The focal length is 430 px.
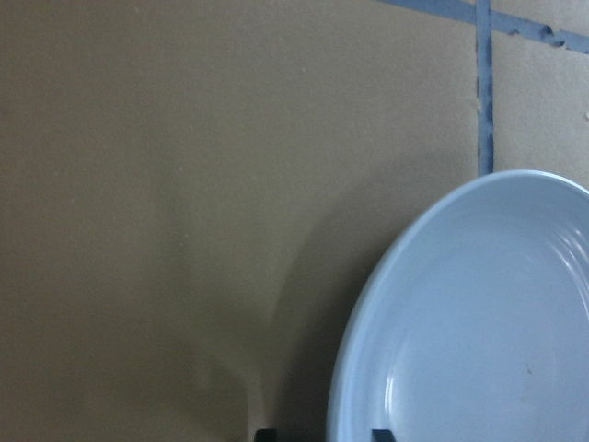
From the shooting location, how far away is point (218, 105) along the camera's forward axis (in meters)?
0.15

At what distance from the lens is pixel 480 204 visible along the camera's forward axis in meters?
0.18

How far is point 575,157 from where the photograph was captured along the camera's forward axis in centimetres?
23.5

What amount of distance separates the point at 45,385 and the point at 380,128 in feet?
0.51

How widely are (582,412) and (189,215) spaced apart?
0.23 meters

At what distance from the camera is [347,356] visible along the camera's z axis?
14.7cm

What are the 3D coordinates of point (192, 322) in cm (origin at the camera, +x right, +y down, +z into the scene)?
(-3.6, 3.5, 15.1)

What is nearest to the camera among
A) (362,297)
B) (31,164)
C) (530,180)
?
(31,164)

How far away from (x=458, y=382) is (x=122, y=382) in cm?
14.1

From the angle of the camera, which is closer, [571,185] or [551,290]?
[571,185]

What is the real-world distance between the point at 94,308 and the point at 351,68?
0.437 feet

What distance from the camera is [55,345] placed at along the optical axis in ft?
0.44

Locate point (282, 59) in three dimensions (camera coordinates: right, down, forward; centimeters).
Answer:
(-0.5, -6.3, 16.6)

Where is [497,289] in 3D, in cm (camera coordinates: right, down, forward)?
(9.6, 3.1, 20.4)

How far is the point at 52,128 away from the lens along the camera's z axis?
0.13 metres

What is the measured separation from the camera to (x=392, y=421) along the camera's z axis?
177mm

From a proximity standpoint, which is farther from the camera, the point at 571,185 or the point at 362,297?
the point at 571,185

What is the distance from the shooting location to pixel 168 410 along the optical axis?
0.482 ft

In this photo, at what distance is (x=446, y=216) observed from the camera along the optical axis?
0.17 m

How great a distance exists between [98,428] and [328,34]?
6.56 inches

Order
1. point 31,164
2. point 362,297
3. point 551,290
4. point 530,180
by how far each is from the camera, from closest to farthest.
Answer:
point 31,164 < point 362,297 < point 530,180 < point 551,290

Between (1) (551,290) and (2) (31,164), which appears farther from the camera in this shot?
(1) (551,290)

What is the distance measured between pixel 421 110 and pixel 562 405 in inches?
6.57
